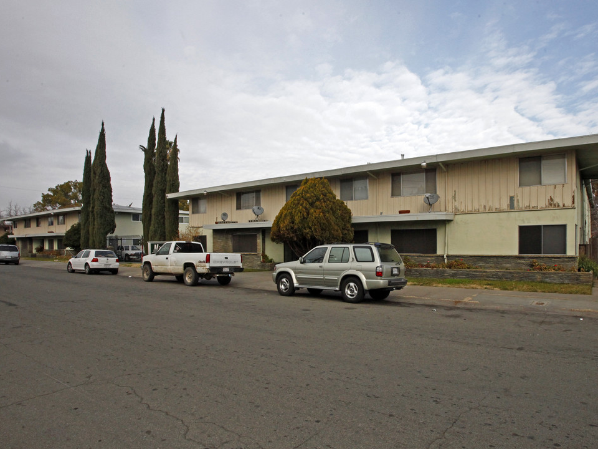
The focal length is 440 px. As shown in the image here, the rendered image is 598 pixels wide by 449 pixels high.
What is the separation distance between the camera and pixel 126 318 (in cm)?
972

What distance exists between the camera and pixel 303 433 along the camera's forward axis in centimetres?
391

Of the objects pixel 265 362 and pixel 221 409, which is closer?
pixel 221 409

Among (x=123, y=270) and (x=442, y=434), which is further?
(x=123, y=270)

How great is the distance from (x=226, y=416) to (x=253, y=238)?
22377 millimetres

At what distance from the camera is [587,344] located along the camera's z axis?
7141mm

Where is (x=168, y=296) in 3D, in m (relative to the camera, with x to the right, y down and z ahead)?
(-4.12, 2.28, 14.02)

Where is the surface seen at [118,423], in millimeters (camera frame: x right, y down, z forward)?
(-1696, 1874, 4183)

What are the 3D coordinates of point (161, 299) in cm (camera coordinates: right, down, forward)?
(-414, 225, 1337)

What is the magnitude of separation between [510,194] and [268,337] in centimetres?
1370

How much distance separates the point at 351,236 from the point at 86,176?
34.3 m

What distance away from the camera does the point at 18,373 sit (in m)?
5.81

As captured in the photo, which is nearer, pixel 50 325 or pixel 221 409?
pixel 221 409

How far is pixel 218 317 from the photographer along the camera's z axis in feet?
32.8

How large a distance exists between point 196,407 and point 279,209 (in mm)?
21006

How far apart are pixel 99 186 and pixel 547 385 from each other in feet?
136

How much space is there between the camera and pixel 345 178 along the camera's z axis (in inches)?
887

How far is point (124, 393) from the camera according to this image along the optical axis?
5001 millimetres

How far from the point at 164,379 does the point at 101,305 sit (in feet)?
24.3

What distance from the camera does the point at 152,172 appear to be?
1422 inches

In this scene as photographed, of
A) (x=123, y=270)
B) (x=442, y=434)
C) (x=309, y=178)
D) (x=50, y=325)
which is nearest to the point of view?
(x=442, y=434)

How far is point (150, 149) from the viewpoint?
36.1 m

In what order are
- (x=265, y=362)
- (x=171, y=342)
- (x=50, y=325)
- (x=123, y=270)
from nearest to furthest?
(x=265, y=362) → (x=171, y=342) → (x=50, y=325) → (x=123, y=270)
